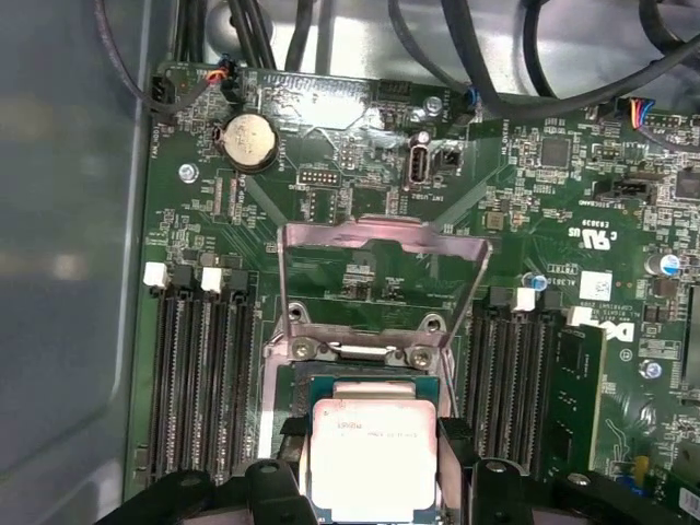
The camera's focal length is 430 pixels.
**Question:** Where along the depth axis is the spot at pixel column 313, row 237, counting from the camera (metres)?
**Answer:** 0.17 metres.

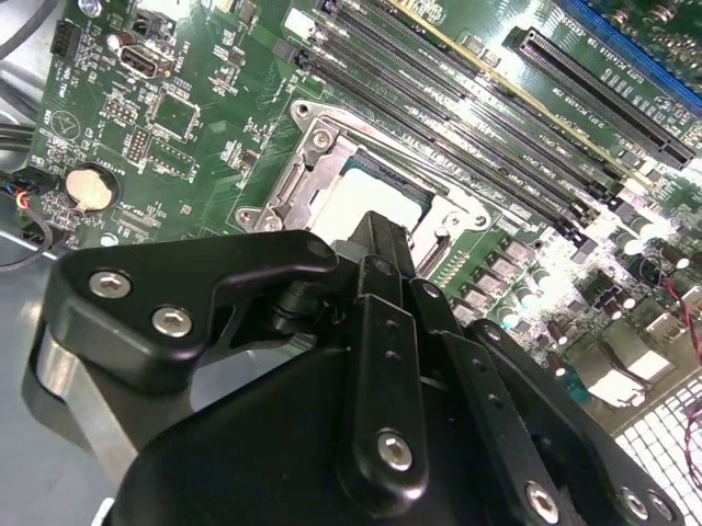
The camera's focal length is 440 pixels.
**Question:** Where along the depth axis is the spot at pixel column 670, row 412, counting from the camera (metres)?
**Answer:** 0.20 metres.

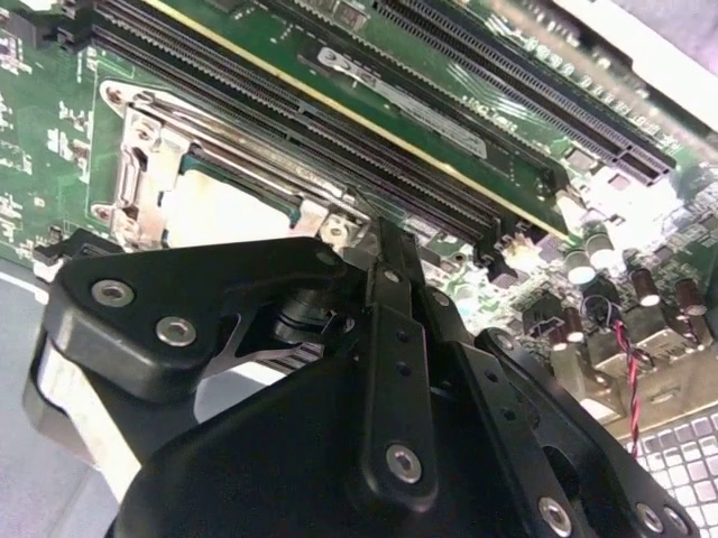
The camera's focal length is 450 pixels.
**Question:** Where along the depth axis is the spot at pixel column 240, row 216, counting from the camera (metres)?
**Answer:** 0.16 metres.

